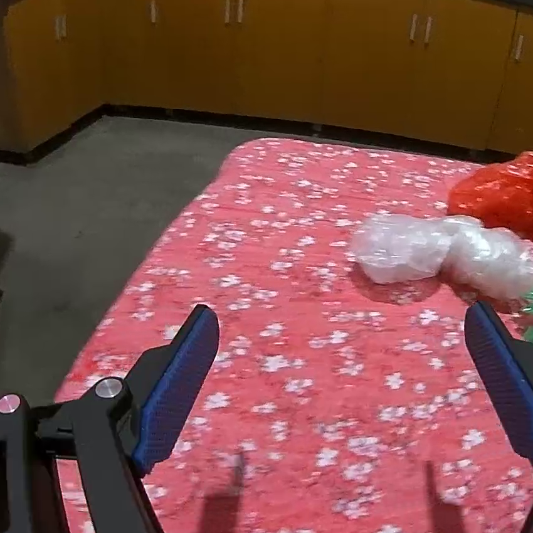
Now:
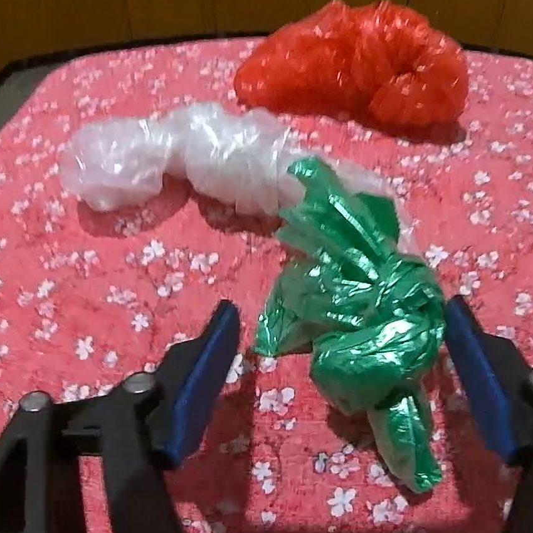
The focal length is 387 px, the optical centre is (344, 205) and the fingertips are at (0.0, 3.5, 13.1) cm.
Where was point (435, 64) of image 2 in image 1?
out of view
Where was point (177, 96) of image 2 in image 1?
[395, 199]
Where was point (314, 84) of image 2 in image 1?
[510, 210]
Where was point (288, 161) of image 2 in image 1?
out of view
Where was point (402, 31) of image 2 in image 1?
out of view
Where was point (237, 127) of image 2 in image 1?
[498, 239]
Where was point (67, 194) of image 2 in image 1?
[333, 264]
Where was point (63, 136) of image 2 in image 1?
[299, 211]
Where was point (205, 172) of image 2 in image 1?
[480, 266]
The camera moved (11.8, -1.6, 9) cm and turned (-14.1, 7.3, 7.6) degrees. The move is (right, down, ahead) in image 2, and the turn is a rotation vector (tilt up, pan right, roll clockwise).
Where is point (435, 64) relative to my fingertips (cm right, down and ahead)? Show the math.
Match in image 1: out of view, so can't triangulate
Depth: about 21.1 cm
Right of the camera: about 5.3 cm
Down from the camera: about -8.3 cm
Offset = (right, down, depth) - fingertips = (5.3, -8.3, 21.1) - (0.0, 3.5, 13.1) = (5.3, -11.8, 8.0) cm
If I closed now, would that point be between the fingertips? no
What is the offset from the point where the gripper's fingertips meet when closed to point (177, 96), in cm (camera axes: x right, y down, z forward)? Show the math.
Match in image 1: (395, 199)
Lens distortion: too large to triangulate
Depth: about 25.5 cm
Right of the camera: about -12.1 cm
Down from the camera: about -7.9 cm
Offset = (right, down, depth) - fingertips = (-12.1, -7.9, 25.5) - (0.0, 3.5, 13.1) = (-12.1, -11.4, 12.4) cm
If I closed now, would that point be between the fingertips? no
